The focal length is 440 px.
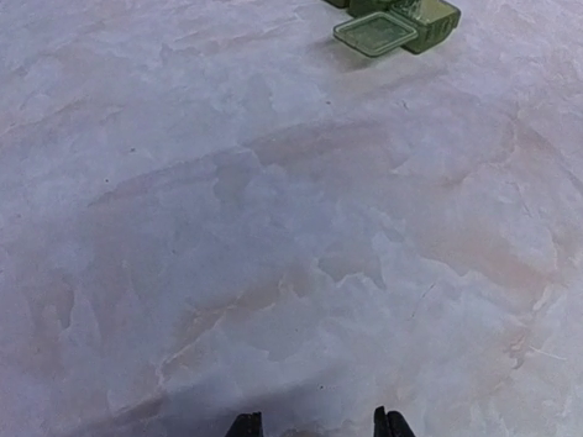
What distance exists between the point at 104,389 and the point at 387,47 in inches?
7.30

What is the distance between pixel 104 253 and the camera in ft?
0.490

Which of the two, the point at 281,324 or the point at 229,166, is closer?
the point at 281,324

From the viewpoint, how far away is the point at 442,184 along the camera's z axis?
17.4 cm

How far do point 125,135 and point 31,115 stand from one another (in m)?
0.059

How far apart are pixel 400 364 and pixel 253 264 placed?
6.0 cm

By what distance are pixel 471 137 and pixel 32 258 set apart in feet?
0.641

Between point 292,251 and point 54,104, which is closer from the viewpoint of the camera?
point 292,251

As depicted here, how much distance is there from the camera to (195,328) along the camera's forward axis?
0.136m

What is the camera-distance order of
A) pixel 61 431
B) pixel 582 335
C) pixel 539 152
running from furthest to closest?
pixel 539 152 > pixel 582 335 > pixel 61 431

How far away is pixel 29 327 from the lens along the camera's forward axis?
5.18 inches

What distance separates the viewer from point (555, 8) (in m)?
0.288

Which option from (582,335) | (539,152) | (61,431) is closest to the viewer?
(61,431)

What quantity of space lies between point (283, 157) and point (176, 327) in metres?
0.081

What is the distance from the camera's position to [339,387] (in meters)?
0.128

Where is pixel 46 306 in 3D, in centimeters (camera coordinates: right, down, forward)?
(-8.7, 3.1, 13.6)

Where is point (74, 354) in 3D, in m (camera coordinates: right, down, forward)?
(-0.072, 0.045, 0.128)

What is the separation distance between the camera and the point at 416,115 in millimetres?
196

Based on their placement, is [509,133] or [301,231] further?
[509,133]

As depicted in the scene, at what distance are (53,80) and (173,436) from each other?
0.610ft

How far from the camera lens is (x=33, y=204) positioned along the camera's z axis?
0.159 metres

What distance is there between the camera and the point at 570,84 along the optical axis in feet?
0.739

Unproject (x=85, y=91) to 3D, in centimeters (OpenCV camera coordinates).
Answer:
(-10.4, -6.3, 19.7)
